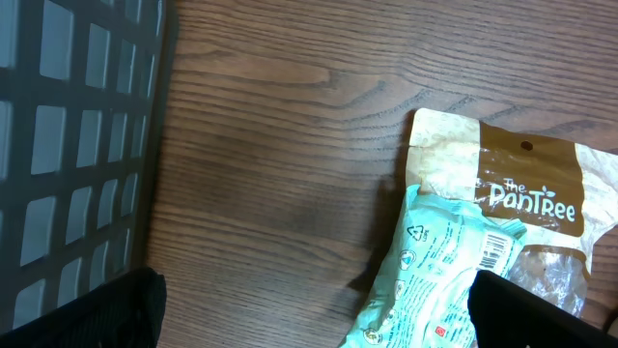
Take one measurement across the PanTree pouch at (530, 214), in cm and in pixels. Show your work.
Physical size ~ 12.8 cm
Opposite edges: (406, 174), (599, 236)
Size in the image = sqrt((599 - 406)**2 + (236 - 174)**2) = 203 px
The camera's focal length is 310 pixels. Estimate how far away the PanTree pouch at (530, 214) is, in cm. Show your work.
Depth = focal length * physical size / size in the image = 310 * 12.8 / 203 = 19.5 cm
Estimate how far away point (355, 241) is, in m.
0.238
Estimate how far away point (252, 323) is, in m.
0.252
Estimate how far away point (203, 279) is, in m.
0.251
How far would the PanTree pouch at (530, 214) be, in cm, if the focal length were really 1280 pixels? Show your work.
Depth = focal length * physical size / size in the image = 1280 * 12.8 / 203 = 80.7 cm
